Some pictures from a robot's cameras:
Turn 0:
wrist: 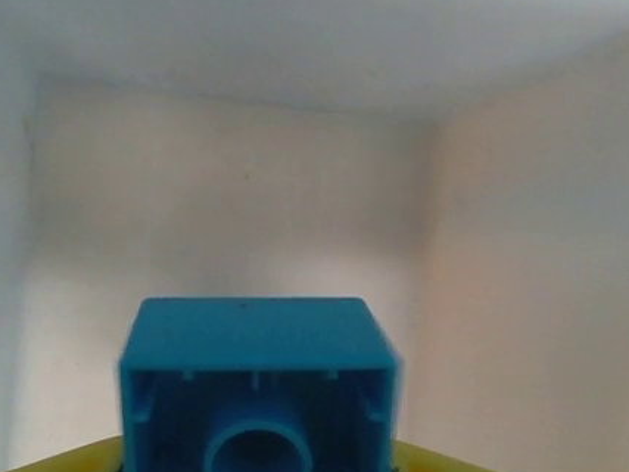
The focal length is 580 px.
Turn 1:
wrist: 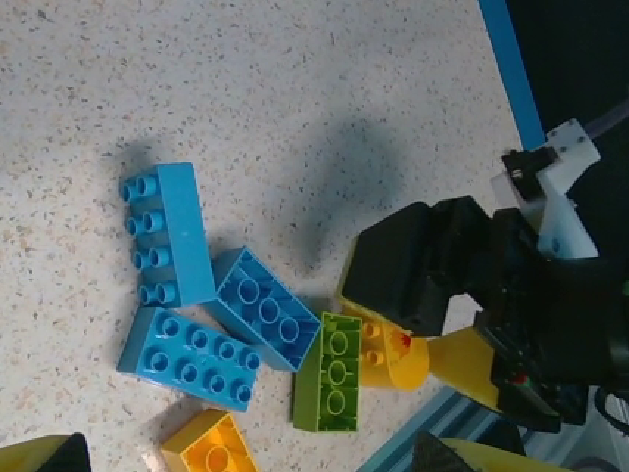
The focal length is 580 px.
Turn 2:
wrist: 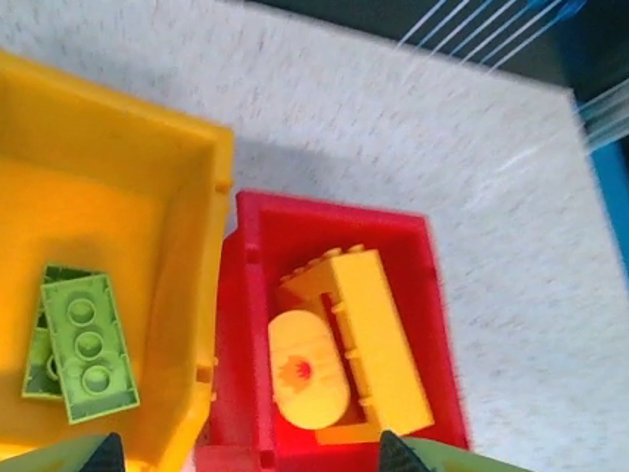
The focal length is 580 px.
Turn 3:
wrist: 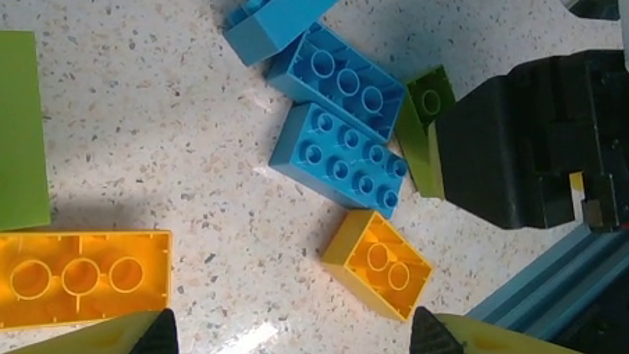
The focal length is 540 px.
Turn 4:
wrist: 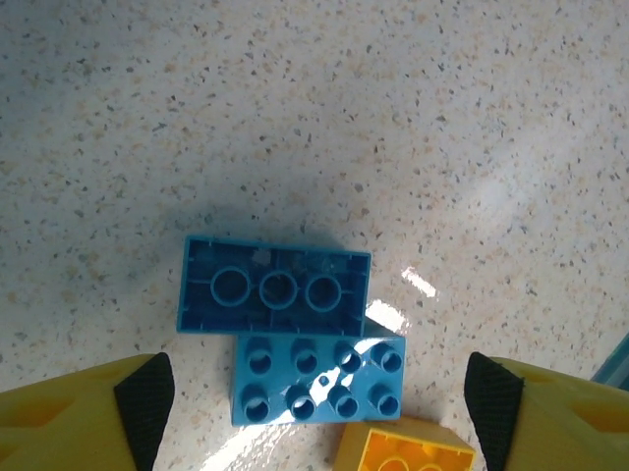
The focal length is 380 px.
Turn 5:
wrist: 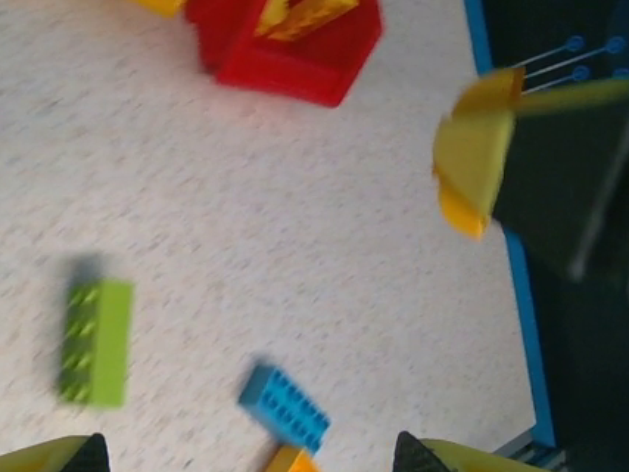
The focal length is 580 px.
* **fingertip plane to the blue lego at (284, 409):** 217 millimetres
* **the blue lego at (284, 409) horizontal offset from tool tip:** 21 millimetres to the right
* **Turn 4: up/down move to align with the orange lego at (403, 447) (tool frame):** 65 millimetres down
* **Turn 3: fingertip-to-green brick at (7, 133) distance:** 124 millimetres
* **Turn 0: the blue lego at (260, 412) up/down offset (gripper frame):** 24 millimetres up
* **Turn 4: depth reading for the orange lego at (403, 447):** 145 millimetres
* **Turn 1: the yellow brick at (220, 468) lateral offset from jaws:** 15 millimetres to the left
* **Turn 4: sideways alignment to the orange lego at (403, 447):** 32 millimetres to the right
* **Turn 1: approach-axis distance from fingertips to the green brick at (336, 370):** 188 millimetres
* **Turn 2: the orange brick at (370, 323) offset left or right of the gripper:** 61 millimetres to the right
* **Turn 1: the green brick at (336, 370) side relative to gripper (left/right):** right
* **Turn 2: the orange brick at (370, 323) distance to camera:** 299 millimetres
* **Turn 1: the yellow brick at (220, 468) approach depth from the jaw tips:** 124 millimetres
